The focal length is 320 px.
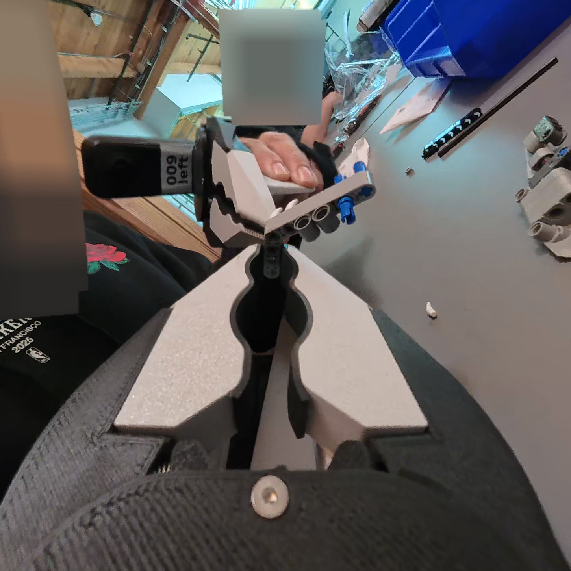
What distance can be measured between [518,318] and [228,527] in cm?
14.4

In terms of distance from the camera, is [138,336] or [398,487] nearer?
[398,487]

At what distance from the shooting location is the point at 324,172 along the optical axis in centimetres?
25.7

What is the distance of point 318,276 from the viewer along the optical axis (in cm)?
11.0

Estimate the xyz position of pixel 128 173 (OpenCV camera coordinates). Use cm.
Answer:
(-12.2, -8.7, 23.4)

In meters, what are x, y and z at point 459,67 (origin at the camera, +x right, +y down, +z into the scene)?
(0.160, -0.204, 0.299)

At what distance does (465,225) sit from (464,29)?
201 mm

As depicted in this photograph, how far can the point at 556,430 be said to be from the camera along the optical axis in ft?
0.353

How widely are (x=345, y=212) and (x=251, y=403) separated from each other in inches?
8.25

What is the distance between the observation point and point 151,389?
2.74 inches

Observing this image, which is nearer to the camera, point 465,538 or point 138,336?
point 465,538

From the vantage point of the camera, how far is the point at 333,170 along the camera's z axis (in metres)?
0.264

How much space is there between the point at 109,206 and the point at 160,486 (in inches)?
33.98

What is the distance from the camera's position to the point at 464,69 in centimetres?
29.6

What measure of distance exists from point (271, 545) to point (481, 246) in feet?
0.618

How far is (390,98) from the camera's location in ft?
2.149

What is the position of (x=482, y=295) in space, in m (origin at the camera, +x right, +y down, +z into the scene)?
(0.097, 0.005, 0.163)

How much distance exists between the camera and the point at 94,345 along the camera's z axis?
259mm

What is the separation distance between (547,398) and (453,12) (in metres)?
0.317

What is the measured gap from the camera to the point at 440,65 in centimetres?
33.7

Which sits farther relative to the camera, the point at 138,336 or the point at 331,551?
the point at 138,336
